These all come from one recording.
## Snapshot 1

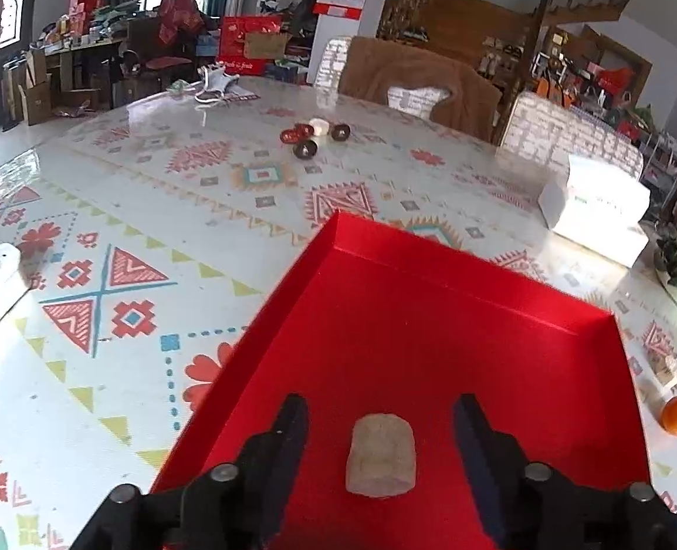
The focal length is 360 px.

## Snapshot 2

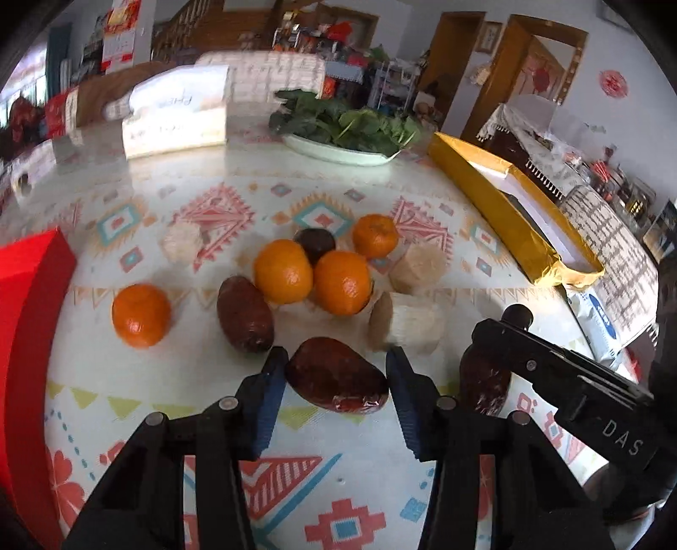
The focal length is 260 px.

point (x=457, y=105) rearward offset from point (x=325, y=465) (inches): 81.9
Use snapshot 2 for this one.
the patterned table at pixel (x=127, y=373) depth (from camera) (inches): 3.9
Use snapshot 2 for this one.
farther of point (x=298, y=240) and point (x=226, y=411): point (x=298, y=240)
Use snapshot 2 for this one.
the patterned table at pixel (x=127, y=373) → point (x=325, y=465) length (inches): 4.4
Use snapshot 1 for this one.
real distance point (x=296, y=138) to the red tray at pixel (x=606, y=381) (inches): 16.2
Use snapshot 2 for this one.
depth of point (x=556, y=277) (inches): 8.2
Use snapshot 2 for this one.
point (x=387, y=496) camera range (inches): 3.6
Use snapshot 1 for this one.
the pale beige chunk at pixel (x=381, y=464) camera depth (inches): 5.1
